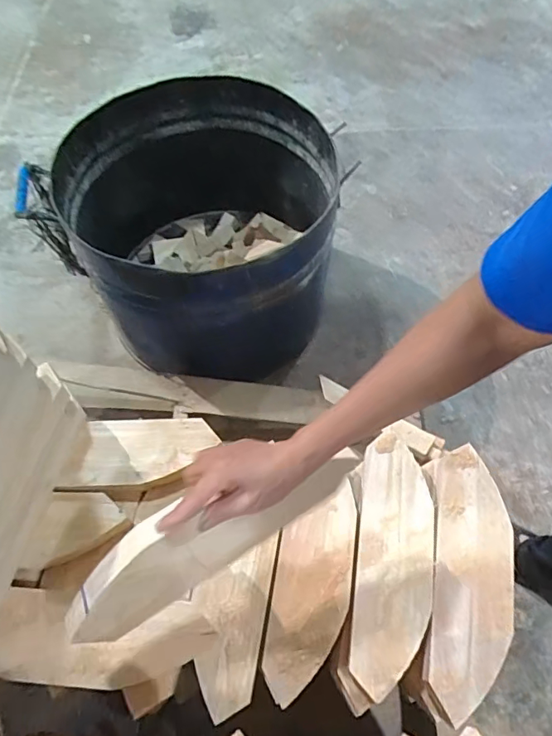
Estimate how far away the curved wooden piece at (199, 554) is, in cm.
52.1
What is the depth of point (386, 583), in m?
0.642
